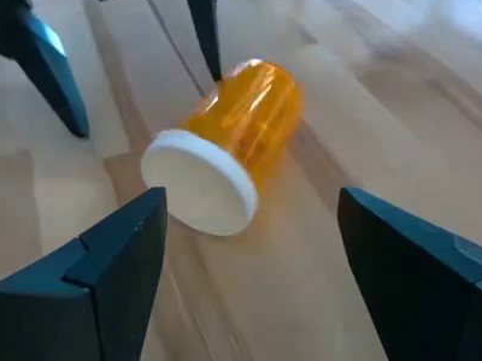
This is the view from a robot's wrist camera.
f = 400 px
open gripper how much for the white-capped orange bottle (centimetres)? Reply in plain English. The width of the white-capped orange bottle is 4.0 cm.
